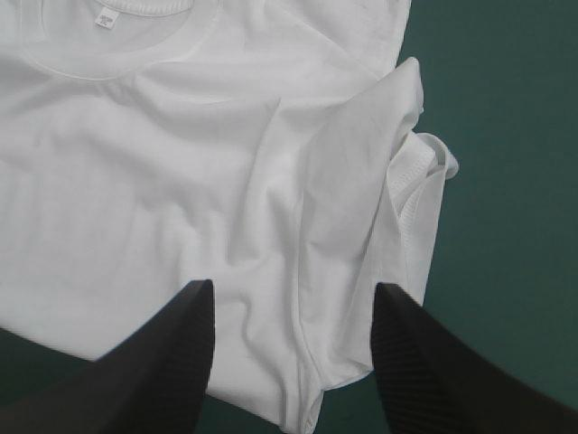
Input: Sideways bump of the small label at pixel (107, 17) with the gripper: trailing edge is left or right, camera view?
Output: right
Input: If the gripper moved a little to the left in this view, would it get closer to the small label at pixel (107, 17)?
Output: yes
